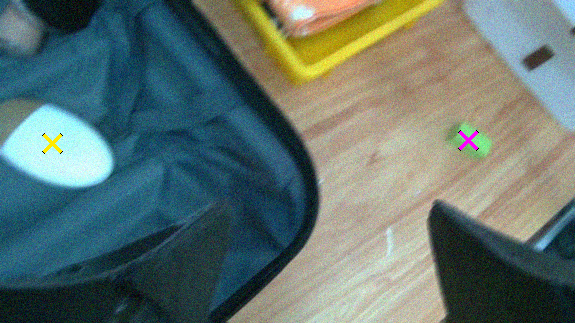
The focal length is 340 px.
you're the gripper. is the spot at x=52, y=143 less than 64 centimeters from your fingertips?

Yes

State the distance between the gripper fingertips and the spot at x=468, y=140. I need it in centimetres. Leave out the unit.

33.8

